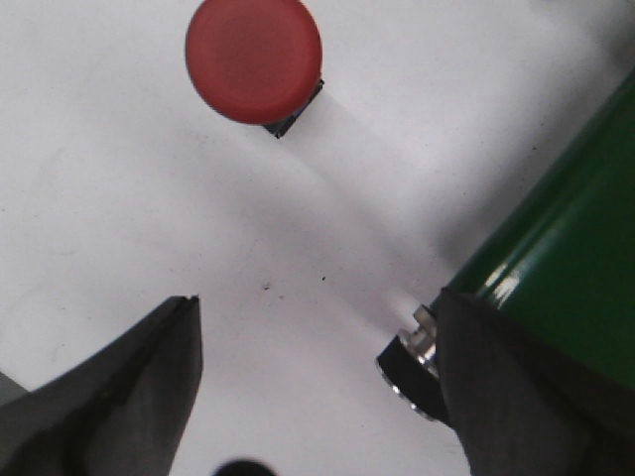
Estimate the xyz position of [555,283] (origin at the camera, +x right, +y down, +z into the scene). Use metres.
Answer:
(0.073, 0.021, 0.151)

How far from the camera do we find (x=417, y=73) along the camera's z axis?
0.211 m

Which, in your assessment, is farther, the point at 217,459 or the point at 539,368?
the point at 217,459

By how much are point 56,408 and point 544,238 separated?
0.136 metres

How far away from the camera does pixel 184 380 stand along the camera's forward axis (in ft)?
0.348

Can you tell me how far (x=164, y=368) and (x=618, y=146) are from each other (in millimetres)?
141

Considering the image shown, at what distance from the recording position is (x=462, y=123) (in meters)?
0.214

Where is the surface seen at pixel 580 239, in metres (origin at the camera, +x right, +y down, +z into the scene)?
(0.080, 0.007, 0.150)

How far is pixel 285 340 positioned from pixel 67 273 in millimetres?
101

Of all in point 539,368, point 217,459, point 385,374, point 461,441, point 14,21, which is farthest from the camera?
point 217,459

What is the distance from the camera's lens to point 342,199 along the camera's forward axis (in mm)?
217

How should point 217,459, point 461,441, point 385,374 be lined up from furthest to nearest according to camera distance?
point 217,459, point 385,374, point 461,441

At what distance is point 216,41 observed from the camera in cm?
13.3

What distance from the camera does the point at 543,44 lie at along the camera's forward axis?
211mm

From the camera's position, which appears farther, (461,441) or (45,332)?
(45,332)

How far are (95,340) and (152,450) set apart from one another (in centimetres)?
15.0

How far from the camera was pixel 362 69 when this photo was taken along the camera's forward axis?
211 millimetres

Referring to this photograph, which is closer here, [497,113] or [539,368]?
[539,368]

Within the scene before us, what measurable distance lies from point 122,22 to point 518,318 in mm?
190

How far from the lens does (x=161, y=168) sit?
0.213 metres

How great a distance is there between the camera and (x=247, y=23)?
13.3 centimetres

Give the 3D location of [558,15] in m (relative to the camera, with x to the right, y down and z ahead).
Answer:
(0.103, -0.086, 0.210)

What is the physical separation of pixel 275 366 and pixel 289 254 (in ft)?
0.174
